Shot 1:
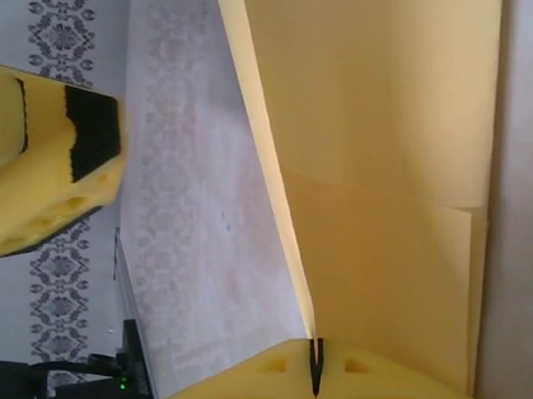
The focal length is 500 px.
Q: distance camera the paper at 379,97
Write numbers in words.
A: eighty-seven millimetres
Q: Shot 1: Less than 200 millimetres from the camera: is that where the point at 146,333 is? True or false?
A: false
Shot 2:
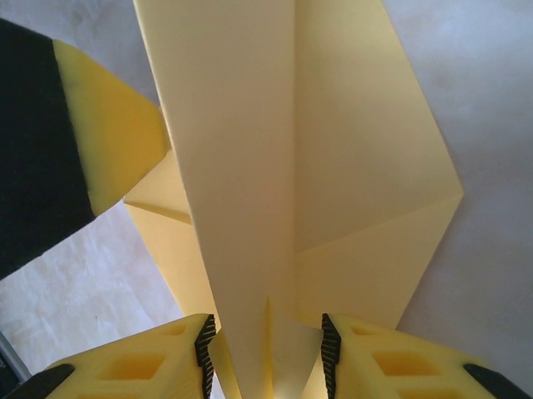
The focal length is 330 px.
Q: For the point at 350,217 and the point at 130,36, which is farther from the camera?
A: the point at 130,36
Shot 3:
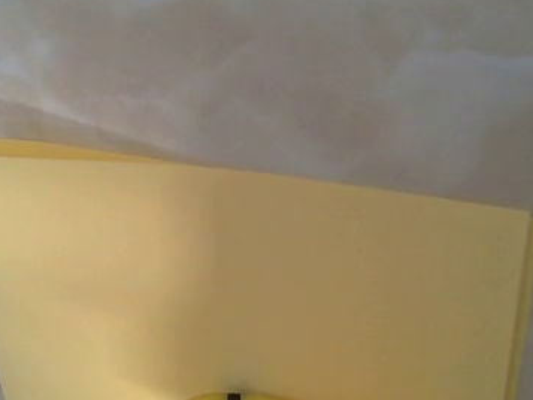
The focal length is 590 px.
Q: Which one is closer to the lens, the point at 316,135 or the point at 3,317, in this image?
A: the point at 316,135
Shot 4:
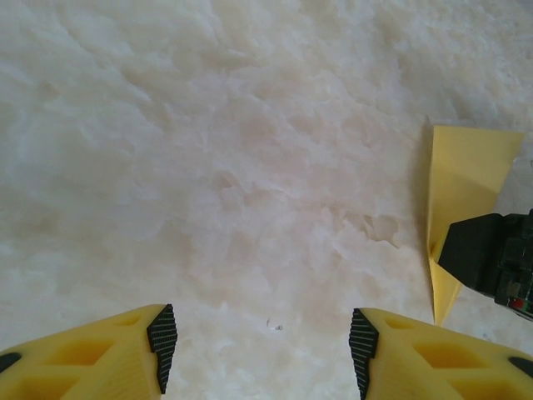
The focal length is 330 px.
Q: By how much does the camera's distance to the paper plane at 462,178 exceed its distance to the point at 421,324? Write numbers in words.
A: two hundred forty-five millimetres
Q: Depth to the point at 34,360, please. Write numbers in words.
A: sixty-two millimetres
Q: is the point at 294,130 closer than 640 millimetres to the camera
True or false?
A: true
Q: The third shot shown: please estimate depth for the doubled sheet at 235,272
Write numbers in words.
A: eighty-one millimetres
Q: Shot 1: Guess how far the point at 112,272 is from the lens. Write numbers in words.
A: seven hundred twenty-one millimetres
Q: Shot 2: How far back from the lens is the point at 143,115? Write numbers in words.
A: ninety millimetres
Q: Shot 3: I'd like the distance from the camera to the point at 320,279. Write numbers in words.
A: seventy-six millimetres
